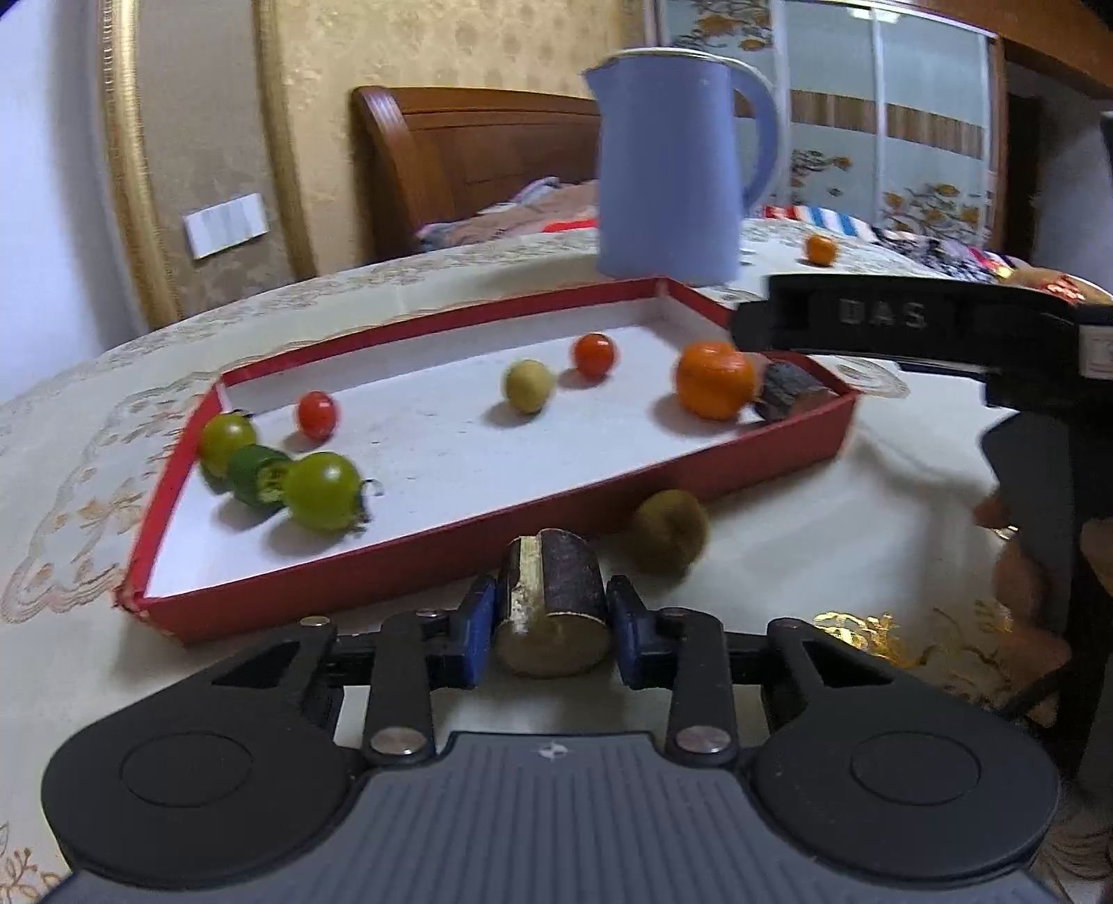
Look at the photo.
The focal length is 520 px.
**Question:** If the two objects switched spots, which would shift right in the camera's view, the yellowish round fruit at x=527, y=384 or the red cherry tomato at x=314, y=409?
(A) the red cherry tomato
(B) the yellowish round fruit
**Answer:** A

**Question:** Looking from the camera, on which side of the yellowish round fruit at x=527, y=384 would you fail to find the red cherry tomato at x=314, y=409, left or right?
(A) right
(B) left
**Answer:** A

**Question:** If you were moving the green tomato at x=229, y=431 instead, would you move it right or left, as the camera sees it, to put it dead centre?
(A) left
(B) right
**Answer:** B

